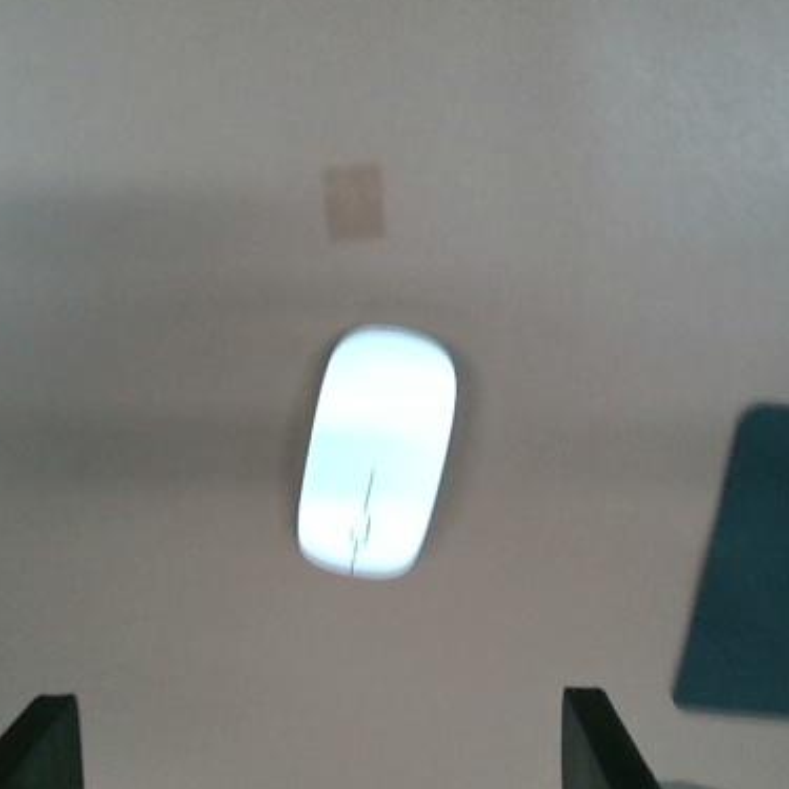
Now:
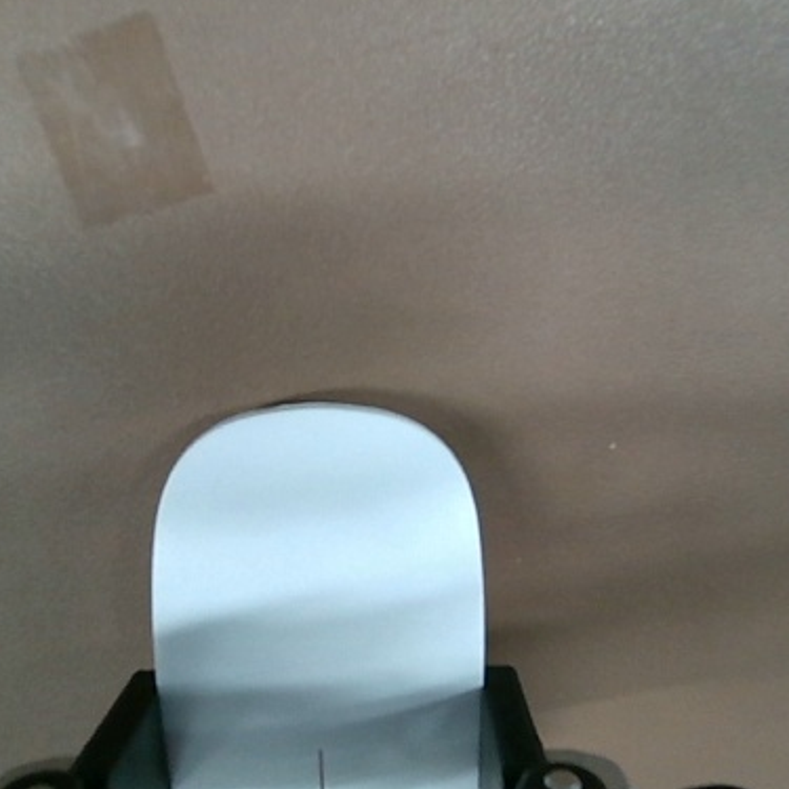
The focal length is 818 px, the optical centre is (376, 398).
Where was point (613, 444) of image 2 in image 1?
[524, 377]
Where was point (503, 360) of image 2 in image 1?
[486, 331]
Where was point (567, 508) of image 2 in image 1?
[499, 401]
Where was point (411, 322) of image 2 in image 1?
[452, 307]
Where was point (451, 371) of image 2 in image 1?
[463, 331]
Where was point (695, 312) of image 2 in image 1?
[569, 328]
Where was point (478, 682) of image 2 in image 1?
[447, 462]
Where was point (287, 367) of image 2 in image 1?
[396, 314]
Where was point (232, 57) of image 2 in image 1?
[406, 187]
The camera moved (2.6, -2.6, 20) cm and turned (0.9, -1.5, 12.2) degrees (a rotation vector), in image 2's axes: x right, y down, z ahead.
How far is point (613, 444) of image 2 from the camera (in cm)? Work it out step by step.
Match in image 1: (524, 377)
Lens distortion: small
Without the rotation = (524, 377) rotated by (-0.9, 1.5, -12.2) degrees = (540, 356)
Parallax in y = 356 - 444 = -88 px
Pixels from centre = 356 - 398 = -42 px
Depth = (focal length * move down - pixels from centre * move ahead) / parallax = (818 * (-2.6) - (-42) * 20) / (-88) = (-2126.8 - (-840)) / (-88) = -1286.8 / (-88) = 14.6 cm
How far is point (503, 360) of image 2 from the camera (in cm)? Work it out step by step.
Match in image 1: (486, 331)
Lens distortion: small
Without the rotation = (486, 331) rotated by (-0.9, 1.5, -12.2) degrees = (492, 320)
Parallax in y = 320 - 360 = -40 px
Pixels from centre = 320 - 398 = -78 px
Depth = (focal length * move down - pixels from centre * move ahead) / parallax = (818 * (-2.6) - (-78) * 20) / (-40) = (-2126.8 - (-1560)) / (-40) = -566.8 / (-40) = 14.2 cm
